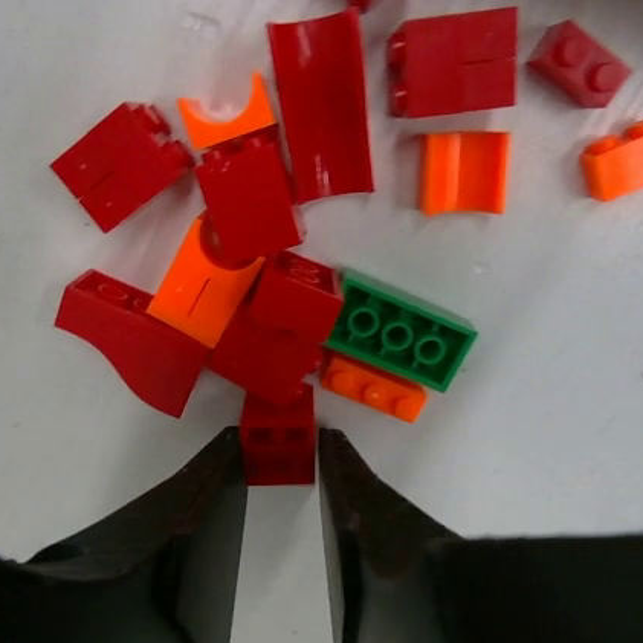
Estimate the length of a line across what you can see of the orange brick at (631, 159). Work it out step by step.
Physical span ≈ 1.1 cm
Endpoints: (622, 135), (642, 186)
Span in pixels = √((642 − 622)² + (186 − 135)²) = 55 px
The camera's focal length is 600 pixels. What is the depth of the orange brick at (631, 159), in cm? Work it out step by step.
Distance from the camera = focal length × physical span / span in pixels = 600 × 1.1 / 55 = 12.0 cm
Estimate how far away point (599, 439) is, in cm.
14.9
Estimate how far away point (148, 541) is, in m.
0.079
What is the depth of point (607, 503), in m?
0.156
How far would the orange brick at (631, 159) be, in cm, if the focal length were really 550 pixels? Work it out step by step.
Distance from the camera = focal length × physical span / span in pixels = 550 × 1.1 / 55 = 11.0 cm
